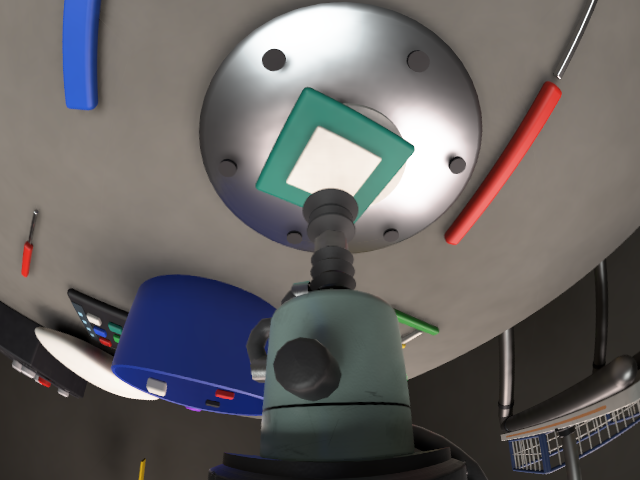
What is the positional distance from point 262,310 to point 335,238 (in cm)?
22.4

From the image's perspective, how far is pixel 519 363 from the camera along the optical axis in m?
1.535

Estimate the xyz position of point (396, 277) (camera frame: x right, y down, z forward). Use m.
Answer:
(0.079, 0.039, 0.282)

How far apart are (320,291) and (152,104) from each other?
0.169m

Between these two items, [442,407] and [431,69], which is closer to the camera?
[431,69]

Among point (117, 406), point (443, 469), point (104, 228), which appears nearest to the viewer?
point (443, 469)

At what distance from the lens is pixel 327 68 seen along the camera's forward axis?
12.8 centimetres

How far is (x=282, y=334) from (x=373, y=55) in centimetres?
13.7

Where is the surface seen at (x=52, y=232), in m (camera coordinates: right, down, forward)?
(-0.325, -0.009, 0.230)

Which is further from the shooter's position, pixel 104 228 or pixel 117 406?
pixel 117 406

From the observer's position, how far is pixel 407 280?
286 mm

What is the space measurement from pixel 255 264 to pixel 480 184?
21.4cm

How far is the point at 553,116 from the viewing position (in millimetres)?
145

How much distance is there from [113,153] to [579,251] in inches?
20.45

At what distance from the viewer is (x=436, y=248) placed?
25.0cm

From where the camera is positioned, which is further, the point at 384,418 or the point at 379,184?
the point at 379,184

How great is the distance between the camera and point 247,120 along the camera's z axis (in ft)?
0.490

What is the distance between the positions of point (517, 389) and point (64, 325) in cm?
242.4

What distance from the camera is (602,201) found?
0.197 m

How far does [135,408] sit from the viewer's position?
1.722 metres

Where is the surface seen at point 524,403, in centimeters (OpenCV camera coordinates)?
(142.9, 114.3, 135.1)

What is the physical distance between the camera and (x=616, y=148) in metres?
0.150

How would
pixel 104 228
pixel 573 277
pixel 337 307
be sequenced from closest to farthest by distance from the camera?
1. pixel 337 307
2. pixel 104 228
3. pixel 573 277
